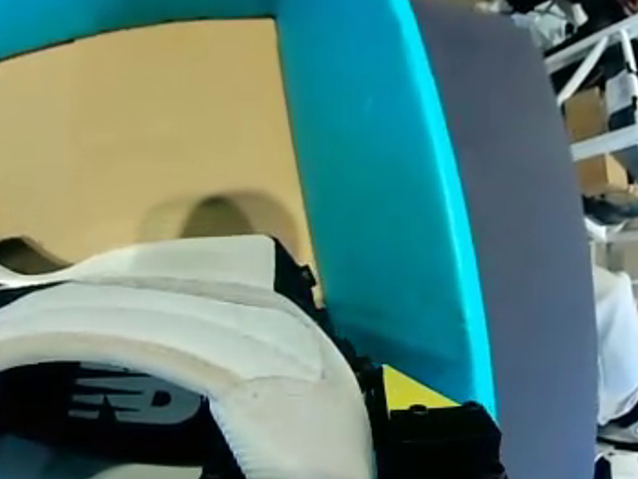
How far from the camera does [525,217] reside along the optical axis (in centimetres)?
32.0

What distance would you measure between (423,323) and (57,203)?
0.214 meters

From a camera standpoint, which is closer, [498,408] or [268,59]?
[268,59]

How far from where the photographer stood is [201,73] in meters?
0.227

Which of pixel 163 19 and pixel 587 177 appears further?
pixel 587 177

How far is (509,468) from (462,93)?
365 mm

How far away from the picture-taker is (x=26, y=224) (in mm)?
186

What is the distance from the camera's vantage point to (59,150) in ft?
0.639

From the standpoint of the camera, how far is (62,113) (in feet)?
0.641

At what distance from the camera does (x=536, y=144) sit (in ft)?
1.102

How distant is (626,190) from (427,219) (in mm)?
1109

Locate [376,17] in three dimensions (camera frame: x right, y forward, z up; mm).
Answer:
(21, 131, 87)

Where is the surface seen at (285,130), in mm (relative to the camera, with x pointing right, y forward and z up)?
(-23, 244, 71)

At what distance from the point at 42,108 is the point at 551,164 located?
44.7 cm

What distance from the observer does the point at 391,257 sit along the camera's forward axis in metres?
0.160

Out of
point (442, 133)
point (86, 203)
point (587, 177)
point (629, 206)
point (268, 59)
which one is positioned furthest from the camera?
point (629, 206)

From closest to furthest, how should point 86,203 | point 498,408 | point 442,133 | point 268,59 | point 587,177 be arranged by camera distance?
point 442,133
point 86,203
point 268,59
point 498,408
point 587,177

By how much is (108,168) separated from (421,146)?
0.183 meters

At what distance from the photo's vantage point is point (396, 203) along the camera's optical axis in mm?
147

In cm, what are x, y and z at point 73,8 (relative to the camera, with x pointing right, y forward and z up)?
(-15.4, 16.7, 13.7)

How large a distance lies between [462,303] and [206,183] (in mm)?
166

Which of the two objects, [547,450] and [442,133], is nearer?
[442,133]

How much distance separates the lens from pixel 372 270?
178 mm
